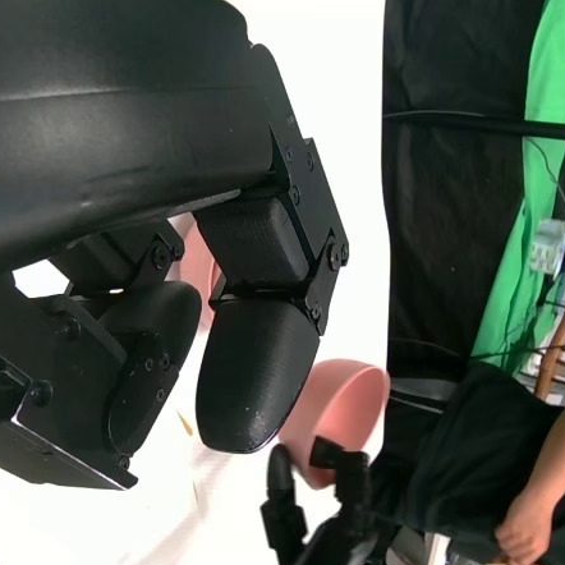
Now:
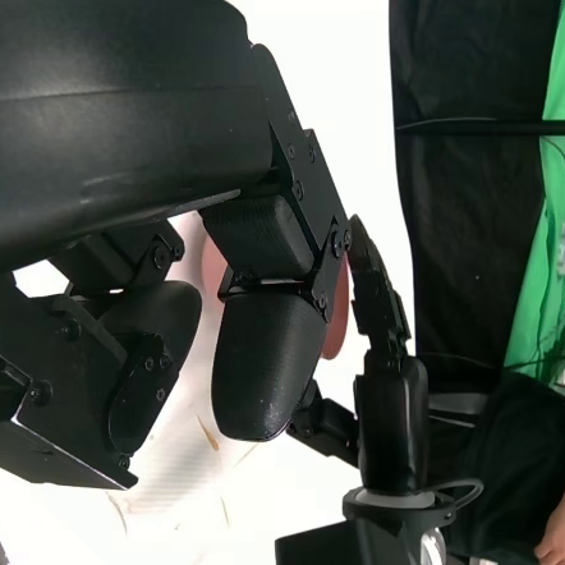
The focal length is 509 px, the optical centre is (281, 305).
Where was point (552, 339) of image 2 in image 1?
[520, 331]
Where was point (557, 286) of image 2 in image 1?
[529, 281]
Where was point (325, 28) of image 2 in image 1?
[319, 23]
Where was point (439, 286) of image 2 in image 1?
[415, 274]
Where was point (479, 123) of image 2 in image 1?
[466, 118]
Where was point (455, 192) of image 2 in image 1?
[438, 184]
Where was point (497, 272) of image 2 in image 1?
[472, 265]
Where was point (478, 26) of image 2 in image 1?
[473, 20]
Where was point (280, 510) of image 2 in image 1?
[247, 488]
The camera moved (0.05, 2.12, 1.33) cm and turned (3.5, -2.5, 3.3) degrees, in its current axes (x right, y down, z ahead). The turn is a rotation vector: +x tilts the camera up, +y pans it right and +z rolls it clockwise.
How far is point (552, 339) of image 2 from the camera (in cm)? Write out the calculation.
In image 1: (520, 331)
Lens distortion: small
Without the rotation = (520, 331) rotated by (-3.5, 2.5, -3.3) degrees = (551, 348)
Disparity in y = 348 - 339 = 9 px, too small to triangulate
Estimated depth ≈ 117.2 cm
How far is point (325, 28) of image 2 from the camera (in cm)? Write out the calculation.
In image 1: (319, 23)
Lens distortion: small
Without the rotation = (319, 23) rotated by (-3.5, 2.5, -3.3) degrees = (325, 59)
Disparity in y = 59 - 28 = 31 px
Pixels from centre = 59 - 305 = -246 px
Depth = (focal length · move down - pixels from centre · move ahead) / disparity = (509 · 2.12 - (-246) · 1.33) / 31 = (1079.08 - (-327.18)) / 31 = 1406.26 / 31 = 45.4 cm
